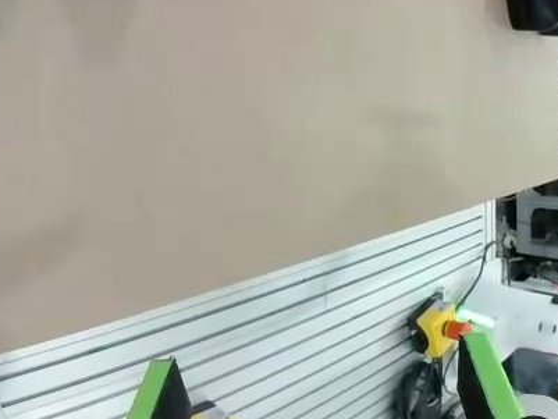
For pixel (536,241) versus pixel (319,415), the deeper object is pixel (536,241).
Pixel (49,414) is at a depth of 0.493 meters.
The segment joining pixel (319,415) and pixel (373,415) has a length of 0.146 meters.
